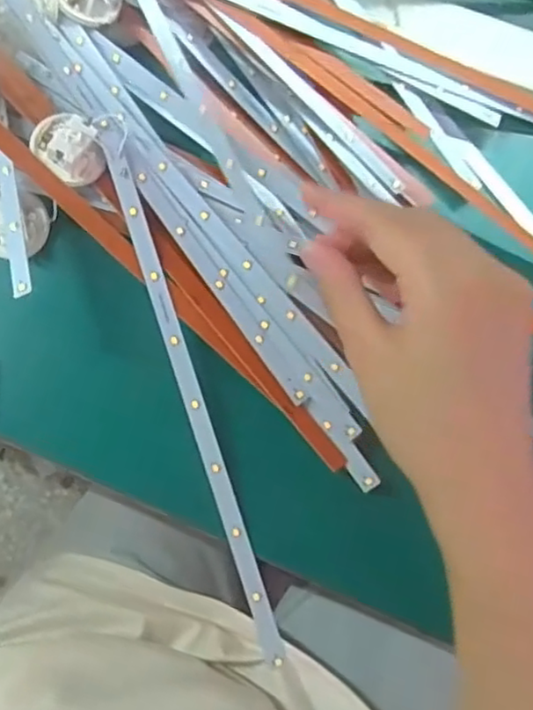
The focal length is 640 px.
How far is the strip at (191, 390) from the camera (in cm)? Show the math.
Endpoints: (103, 116), (282, 664)
Actual span ≈ 28.6 cm
Span in the image = √((282 − 103)² + (664 − 116)²) = 576 px
Distance from the camera = focal length × actual span / span in the image = 640 × 28.6 / 576 = 31.8 cm
